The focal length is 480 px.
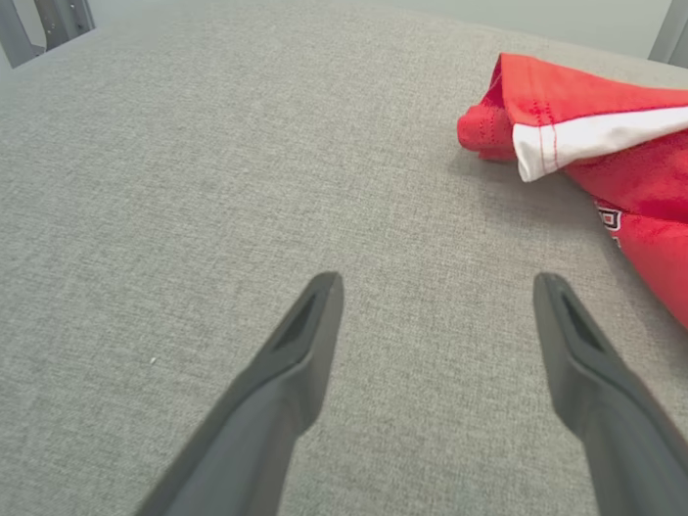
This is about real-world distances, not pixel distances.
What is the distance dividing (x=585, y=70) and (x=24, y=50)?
0.89 m

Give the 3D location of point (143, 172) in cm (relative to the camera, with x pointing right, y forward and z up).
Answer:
(-9.3, 24.2, 4.0)

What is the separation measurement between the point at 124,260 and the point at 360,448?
4.80 inches

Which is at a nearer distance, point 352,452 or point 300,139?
point 352,452

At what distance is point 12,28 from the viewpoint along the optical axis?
32.43 inches

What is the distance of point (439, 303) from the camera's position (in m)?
0.19

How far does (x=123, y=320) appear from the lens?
0.622ft

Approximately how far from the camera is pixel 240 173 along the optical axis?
24.0 cm

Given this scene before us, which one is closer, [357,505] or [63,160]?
[357,505]

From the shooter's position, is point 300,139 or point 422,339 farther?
point 300,139

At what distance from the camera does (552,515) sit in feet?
0.46

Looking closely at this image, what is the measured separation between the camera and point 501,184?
233 millimetres

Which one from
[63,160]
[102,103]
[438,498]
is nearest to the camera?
[438,498]

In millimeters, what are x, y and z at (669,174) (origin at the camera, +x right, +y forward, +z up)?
(129, 171, 34)

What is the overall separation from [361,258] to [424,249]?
28mm

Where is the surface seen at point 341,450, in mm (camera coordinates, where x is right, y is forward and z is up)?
(-1, 158, -63)

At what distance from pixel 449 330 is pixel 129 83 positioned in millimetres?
248

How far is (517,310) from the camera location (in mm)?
184

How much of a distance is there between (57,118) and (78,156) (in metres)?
0.04

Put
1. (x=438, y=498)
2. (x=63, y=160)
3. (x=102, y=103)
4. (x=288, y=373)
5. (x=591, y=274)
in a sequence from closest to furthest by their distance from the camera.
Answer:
1. (x=288, y=373)
2. (x=438, y=498)
3. (x=591, y=274)
4. (x=63, y=160)
5. (x=102, y=103)

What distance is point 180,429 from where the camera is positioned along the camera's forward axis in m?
0.17

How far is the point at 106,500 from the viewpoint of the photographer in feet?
0.51

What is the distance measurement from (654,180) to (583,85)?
53 mm
